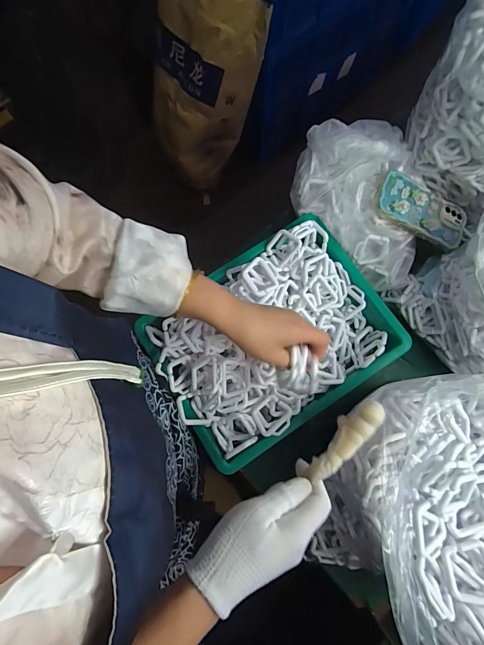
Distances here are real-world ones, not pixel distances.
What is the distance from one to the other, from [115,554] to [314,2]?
146.3 cm

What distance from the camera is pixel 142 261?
0.33 m

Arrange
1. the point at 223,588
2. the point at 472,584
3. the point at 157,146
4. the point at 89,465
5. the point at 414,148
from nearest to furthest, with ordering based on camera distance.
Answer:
the point at 89,465 < the point at 223,588 < the point at 472,584 < the point at 414,148 < the point at 157,146

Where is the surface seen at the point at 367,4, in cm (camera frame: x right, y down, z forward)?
(44.5, -113.1, 121.6)

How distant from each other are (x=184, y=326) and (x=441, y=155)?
47.2cm

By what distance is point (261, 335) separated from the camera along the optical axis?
0.37 m

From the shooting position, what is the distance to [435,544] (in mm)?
343

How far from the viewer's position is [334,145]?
49.7 centimetres

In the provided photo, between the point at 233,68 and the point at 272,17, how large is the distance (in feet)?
0.54

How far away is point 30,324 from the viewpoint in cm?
17.3

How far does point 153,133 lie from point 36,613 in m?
1.56

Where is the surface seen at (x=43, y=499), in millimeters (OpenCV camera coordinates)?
(-91, 81, 156)

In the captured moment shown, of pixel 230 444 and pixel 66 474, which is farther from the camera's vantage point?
pixel 230 444

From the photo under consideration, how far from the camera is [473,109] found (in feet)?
1.45

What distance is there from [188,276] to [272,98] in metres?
1.19

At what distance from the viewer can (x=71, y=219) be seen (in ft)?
1.04

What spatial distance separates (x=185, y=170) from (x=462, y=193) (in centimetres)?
114.6

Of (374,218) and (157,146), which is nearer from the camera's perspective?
(374,218)

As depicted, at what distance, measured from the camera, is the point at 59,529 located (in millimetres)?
166

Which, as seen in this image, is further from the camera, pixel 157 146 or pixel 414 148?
pixel 157 146

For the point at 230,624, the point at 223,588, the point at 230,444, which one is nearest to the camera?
the point at 223,588

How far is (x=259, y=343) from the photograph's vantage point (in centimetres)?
37.3

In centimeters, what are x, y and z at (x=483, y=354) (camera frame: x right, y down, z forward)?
(32.0, 4.3, 45.3)
